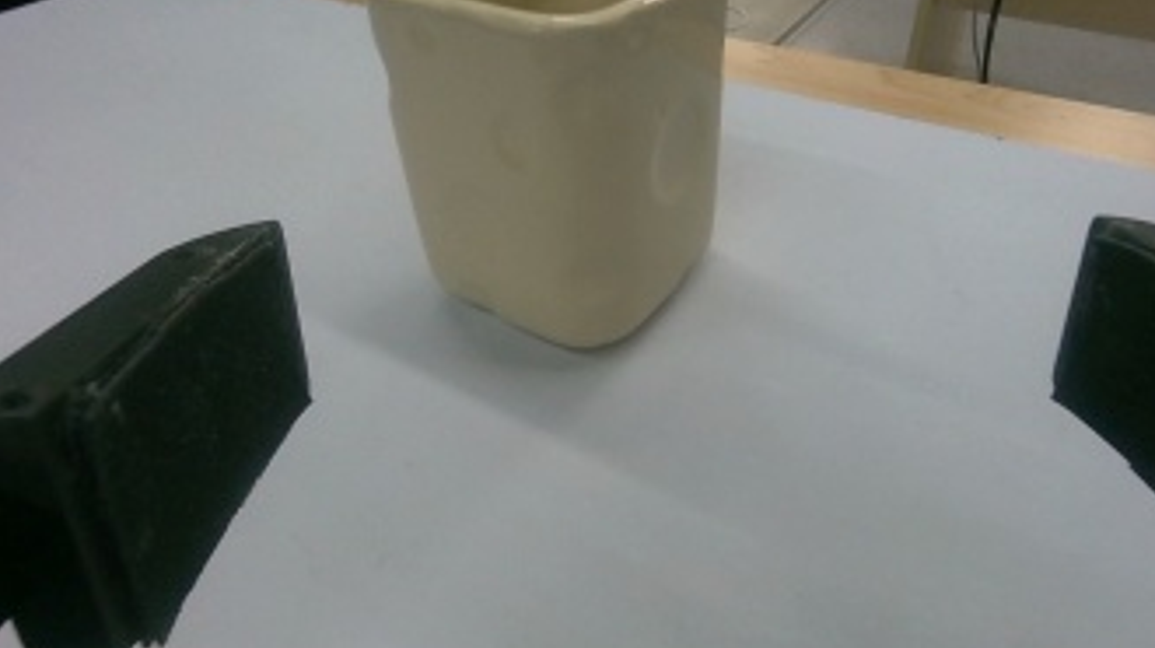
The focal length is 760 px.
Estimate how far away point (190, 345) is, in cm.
6.5
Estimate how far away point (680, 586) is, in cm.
18.1
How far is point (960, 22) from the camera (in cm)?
147.3
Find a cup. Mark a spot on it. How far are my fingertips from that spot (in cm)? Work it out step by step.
Where the fingertips would meet: pixel (685, 310), depth ≈ 11.2 cm
Cup: pixel (554, 131), depth ≈ 18.7 cm
Ahead = object depth - fingertip depth = 18.7 - 11.2 = 7.5 cm
Right of the fingertips ≈ -2.6 cm
Down from the fingertips ≈ -3.9 cm
Total distance = sqrt(ahead^2 + right^2 + down^2) = sqrt(7.5^2 + (-2.6)^2 + (-3.9)^2) = 8.8 cm
